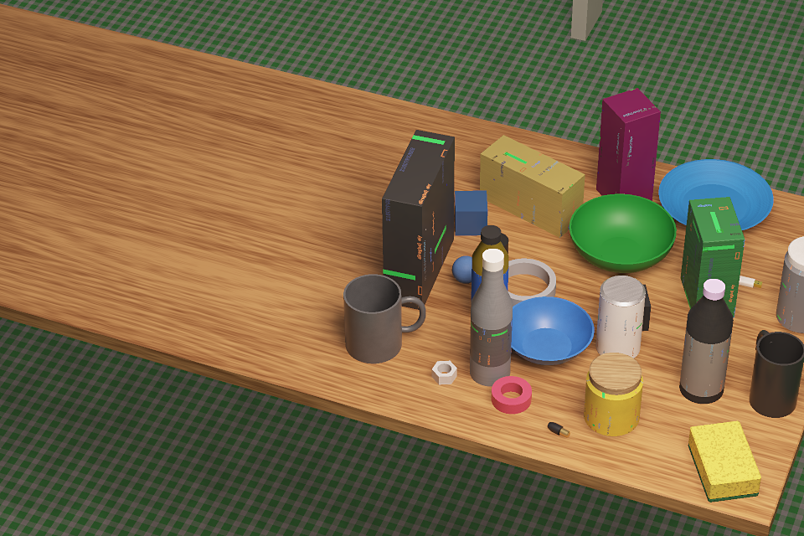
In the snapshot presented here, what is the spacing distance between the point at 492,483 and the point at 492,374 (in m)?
1.136

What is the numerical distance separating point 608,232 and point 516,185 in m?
0.164

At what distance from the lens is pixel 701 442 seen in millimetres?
2877

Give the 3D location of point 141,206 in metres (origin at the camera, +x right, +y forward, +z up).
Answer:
(-0.422, 3.324, 0.099)

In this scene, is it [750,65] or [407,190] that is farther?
[750,65]

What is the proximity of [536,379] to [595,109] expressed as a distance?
2.061m

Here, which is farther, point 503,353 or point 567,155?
point 567,155

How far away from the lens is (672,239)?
125.01 inches

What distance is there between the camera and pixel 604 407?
289.7 centimetres

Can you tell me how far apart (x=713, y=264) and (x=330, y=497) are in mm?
1287

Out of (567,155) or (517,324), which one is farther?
(567,155)

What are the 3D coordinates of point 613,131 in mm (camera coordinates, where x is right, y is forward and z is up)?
(331, 3220, 213)

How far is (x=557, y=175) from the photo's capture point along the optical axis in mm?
3227

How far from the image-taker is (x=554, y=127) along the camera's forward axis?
4.941 meters

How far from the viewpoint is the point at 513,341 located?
3064 mm

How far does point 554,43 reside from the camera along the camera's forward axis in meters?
5.192

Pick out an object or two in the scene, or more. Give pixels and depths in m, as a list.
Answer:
- nut (444,377): 3.010 m

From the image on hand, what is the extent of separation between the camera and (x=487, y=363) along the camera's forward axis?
9.791 ft
